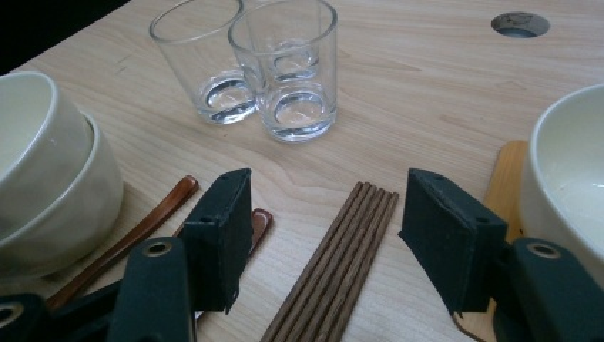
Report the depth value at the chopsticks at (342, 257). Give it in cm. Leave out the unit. 18.4
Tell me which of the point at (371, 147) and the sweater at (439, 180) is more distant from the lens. no sweater in view
